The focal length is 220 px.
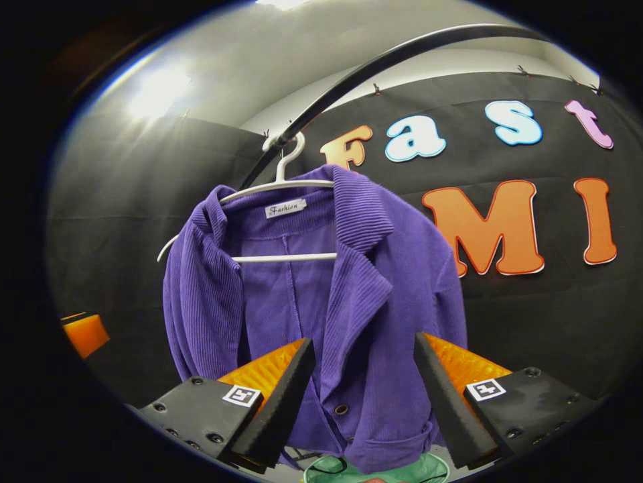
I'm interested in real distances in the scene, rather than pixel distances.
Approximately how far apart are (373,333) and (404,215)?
0.15 metres

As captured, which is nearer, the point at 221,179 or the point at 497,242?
the point at 497,242

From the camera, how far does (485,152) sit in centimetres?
48.6

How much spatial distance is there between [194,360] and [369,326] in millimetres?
237

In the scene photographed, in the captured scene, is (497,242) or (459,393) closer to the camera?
(459,393)

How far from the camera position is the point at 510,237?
1.441 ft

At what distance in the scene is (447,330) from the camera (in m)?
0.19

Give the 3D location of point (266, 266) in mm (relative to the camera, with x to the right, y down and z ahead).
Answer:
(-74, 37, 277)

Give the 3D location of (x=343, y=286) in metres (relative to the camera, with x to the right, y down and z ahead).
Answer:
(0.021, 0.050, 0.207)

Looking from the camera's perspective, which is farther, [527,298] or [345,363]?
[527,298]

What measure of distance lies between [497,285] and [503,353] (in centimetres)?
27.9

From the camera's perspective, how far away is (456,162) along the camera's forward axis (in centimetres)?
56.5

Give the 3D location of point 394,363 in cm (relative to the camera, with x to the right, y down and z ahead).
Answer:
(7.1, 14.6, 18.3)

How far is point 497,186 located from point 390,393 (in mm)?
660

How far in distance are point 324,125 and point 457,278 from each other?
3.930 feet

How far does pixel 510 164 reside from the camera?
0.43 metres

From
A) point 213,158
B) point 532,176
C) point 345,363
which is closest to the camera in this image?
point 345,363

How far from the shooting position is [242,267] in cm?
28.3

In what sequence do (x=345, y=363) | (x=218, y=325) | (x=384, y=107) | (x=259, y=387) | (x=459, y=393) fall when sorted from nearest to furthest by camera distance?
(x=459, y=393) → (x=259, y=387) → (x=345, y=363) → (x=218, y=325) → (x=384, y=107)

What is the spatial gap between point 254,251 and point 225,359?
18.0 cm

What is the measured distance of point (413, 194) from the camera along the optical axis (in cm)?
68.0

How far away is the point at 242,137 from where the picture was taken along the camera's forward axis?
3.724 ft

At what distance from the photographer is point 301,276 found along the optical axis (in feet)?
0.87
